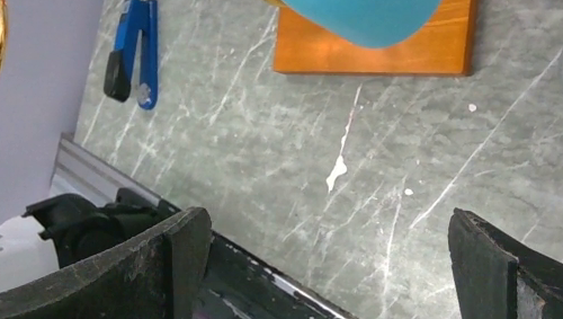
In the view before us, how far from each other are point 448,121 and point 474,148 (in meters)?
0.034

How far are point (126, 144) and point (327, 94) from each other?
355 mm

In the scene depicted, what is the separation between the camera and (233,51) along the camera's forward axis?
597 mm

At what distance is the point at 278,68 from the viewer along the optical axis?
52.0cm

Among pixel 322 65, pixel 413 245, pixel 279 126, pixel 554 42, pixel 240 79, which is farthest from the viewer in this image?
pixel 240 79

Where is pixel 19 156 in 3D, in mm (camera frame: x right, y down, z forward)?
(-402, -5, 816)

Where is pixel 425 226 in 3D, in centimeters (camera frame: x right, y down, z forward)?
(12.8, 5.9, 42.3)

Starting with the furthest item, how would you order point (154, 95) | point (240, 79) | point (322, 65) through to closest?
point (154, 95)
point (240, 79)
point (322, 65)

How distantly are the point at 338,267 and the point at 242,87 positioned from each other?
23.8cm

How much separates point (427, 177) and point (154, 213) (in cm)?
38.1

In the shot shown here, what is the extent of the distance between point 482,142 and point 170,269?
1.104ft

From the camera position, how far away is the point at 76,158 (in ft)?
2.669

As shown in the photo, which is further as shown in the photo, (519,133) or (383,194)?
(383,194)

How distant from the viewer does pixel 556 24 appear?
1.171ft

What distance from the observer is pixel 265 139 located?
21.91 inches

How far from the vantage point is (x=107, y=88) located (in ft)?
2.160

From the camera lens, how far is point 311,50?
1.613 feet

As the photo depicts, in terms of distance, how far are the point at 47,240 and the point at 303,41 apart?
0.331 m

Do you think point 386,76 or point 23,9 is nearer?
point 386,76

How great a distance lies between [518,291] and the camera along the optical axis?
3.32 inches

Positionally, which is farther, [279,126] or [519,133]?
[279,126]

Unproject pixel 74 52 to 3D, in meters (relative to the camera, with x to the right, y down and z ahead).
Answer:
(-0.320, -0.168, 0.811)

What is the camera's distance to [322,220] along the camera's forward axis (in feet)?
1.636
